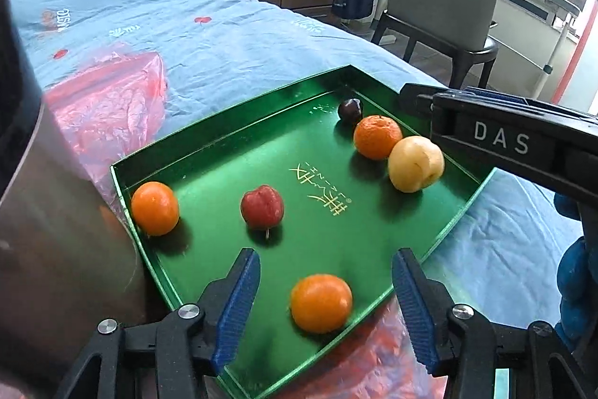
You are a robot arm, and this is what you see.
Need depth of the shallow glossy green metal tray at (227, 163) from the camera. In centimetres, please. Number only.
26
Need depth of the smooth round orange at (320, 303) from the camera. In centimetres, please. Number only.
16
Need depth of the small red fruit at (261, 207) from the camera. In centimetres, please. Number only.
21
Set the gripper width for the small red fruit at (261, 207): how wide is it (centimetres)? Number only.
3
